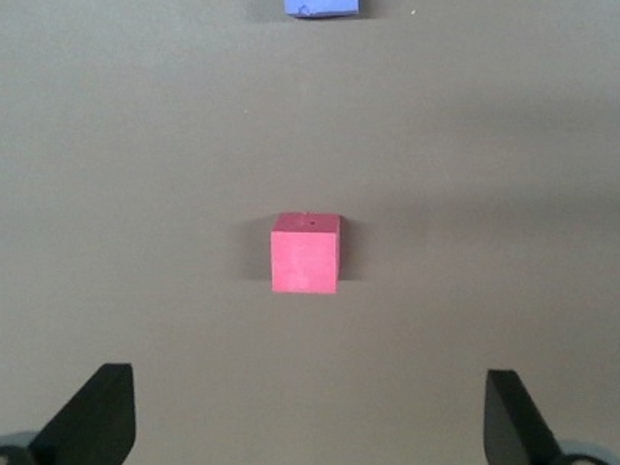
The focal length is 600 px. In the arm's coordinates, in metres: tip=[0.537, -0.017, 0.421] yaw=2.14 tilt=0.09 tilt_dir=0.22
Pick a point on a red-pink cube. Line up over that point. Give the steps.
Red-pink cube: at (303, 236)
Going straight down, the gripper lands at: (350, 165)
Error right in the image ≈ -0.042 m
Error up in the image ≈ -0.055 m
Image right, in the arm's axes = (cos(yaw), sin(yaw)) = (cos(2.14), sin(2.14)) = (-0.539, 0.842)
Image up, in the arm's axes = (-sin(yaw), cos(yaw)) = (-0.842, -0.539)
Move = error right × image right + error up × image up = -0.042 × (-0.539, 0.842) + (-0.055) × (-0.842, -0.539) = (0.069, -0.006) m
New position = tip + move = (0.537, -0.017) + (0.069, -0.006) = (0.606, -0.023) m
Distance to move = √(0.069² + (-0.006)²) = 0.069 m
Already lined up (within 0.02 m)? 0.069 ≥ 0.02, so no
